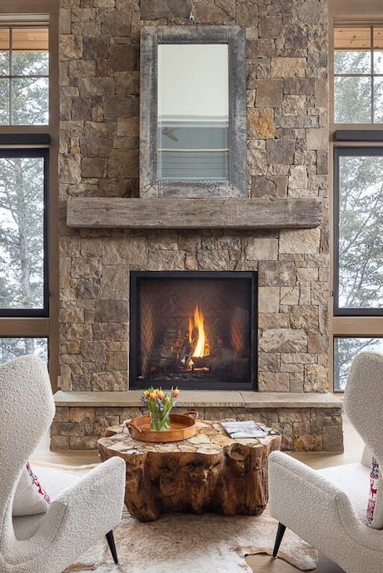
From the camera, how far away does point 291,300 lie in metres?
3.92

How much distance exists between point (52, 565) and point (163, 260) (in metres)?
2.31

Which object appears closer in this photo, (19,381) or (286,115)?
(19,381)

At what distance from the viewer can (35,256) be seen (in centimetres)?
492

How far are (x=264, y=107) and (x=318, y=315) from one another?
1.52 meters

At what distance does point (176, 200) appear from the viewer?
3.72 metres

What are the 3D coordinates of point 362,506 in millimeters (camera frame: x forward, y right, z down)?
(2099, 635, 813)

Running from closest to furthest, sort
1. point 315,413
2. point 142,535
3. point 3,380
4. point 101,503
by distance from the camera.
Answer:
point 3,380
point 101,503
point 142,535
point 315,413

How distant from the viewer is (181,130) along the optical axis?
377cm

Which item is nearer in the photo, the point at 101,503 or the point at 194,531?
the point at 101,503

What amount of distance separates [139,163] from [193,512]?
7.43ft

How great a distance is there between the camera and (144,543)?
8.37 ft

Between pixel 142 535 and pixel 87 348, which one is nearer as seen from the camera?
pixel 142 535

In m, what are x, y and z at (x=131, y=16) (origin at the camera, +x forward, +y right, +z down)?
(3.83, -0.43, -1.92)

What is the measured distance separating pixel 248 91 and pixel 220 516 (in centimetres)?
274

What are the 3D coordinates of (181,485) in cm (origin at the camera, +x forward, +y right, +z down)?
(270, -5, 95)

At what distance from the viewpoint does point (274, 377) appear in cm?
394

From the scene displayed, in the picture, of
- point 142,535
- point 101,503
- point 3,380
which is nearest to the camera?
point 3,380

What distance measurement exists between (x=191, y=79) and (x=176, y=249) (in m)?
1.19

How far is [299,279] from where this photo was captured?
3.91 m

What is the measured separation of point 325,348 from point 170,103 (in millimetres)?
2030

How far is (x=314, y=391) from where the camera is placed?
3921mm

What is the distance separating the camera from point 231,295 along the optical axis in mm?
4041
